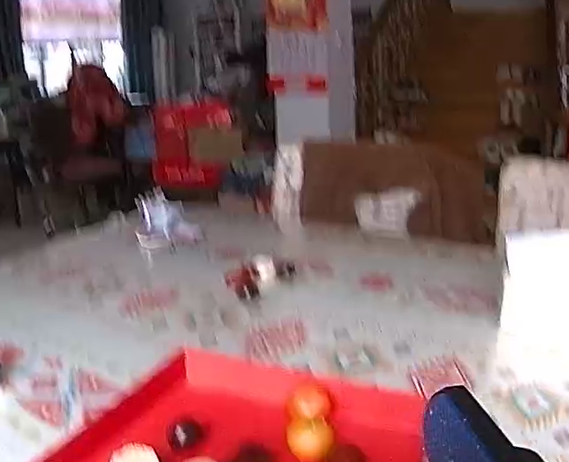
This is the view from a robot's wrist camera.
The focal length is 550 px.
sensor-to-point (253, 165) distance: 3.08m
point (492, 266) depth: 0.80m
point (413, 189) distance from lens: 1.13m
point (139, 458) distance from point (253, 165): 2.79m
